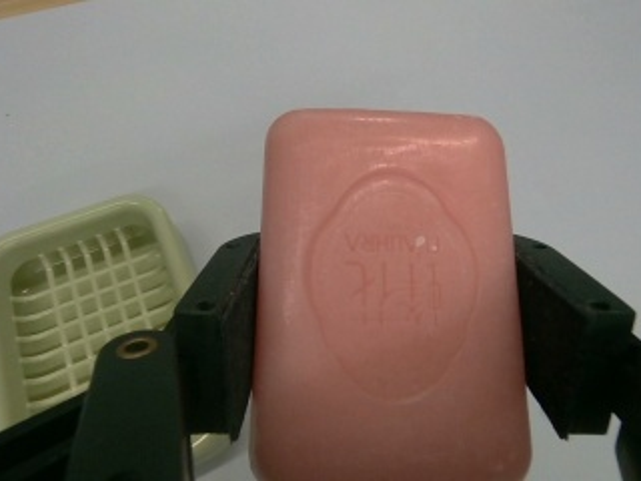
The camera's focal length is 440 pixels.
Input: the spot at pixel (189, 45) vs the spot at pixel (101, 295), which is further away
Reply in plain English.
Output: That's the spot at pixel (189, 45).
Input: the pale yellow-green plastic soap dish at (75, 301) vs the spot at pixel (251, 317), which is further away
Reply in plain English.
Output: That's the pale yellow-green plastic soap dish at (75, 301).
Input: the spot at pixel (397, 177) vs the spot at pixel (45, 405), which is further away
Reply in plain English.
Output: That's the spot at pixel (45, 405).
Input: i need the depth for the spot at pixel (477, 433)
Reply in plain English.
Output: 7.0 cm or so.
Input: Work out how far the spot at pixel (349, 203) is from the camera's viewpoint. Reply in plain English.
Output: 7.6 cm.
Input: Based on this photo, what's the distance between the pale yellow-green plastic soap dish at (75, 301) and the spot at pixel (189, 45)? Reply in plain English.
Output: Around 19.2 cm, point to point.
